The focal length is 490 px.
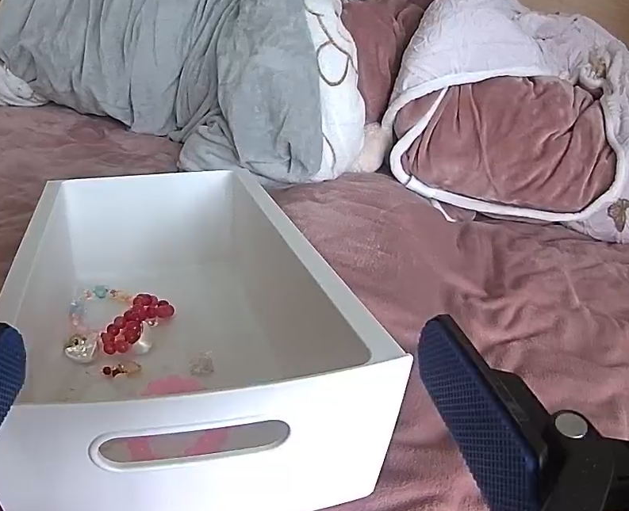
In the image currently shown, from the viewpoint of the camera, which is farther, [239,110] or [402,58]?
[402,58]

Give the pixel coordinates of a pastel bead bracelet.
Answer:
(97,295)

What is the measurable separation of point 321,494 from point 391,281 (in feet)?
0.961

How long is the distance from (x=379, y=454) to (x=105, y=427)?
13.5 cm

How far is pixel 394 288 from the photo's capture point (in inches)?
19.44

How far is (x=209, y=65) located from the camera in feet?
2.479

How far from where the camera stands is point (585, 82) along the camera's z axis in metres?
0.849

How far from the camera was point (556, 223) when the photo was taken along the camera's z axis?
790 millimetres

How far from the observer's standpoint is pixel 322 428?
20.8 centimetres

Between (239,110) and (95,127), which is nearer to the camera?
(239,110)

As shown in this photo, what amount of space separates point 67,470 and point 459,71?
0.752 meters

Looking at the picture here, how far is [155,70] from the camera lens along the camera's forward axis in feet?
2.725

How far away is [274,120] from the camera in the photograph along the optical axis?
0.660 metres

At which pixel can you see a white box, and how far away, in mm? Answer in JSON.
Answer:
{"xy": [304, 282], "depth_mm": 286}

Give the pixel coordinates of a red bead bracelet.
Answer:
[137, 319]

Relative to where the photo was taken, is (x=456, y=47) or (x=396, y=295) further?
(x=456, y=47)

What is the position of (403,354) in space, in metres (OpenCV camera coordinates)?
(0.039, 0.044, 0.209)

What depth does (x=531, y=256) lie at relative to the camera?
2.302 ft

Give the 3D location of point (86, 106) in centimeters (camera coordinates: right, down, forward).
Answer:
(-47.2, -30.6, 90.2)

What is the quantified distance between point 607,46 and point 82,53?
1109mm
